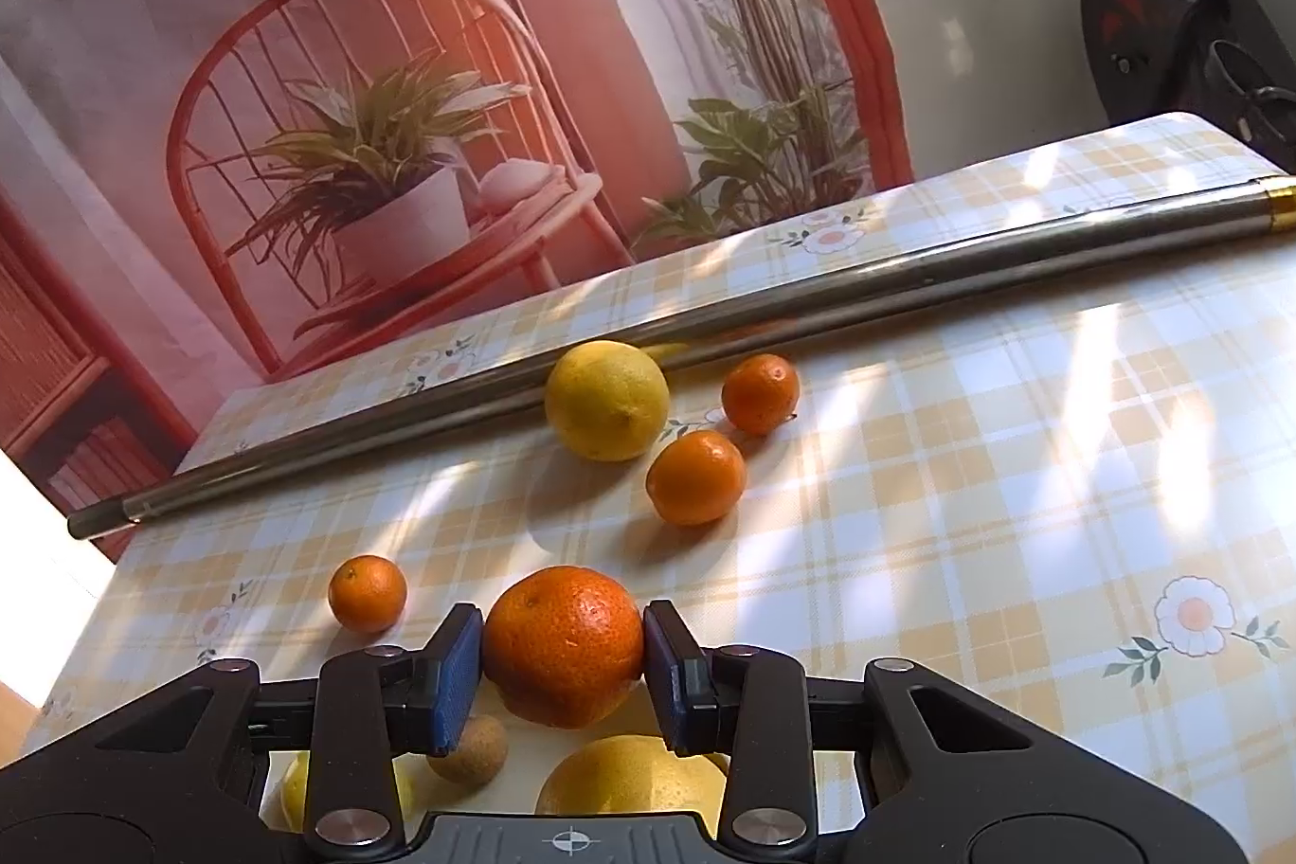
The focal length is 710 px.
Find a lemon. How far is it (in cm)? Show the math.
Location: (607, 392)
Opposite edges: (545, 400), (669, 400)
Apparent span = 669 - 545 = 124 px
Real span ≈ 5.6 cm
Depth = focal length * real span / apparent span = 710 * 5.6 / 124 = 32.1 cm
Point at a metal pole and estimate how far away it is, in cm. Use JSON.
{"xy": [965, 268], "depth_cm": 28.8}
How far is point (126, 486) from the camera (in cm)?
69.2
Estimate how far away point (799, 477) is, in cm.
27.8
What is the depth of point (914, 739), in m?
0.066
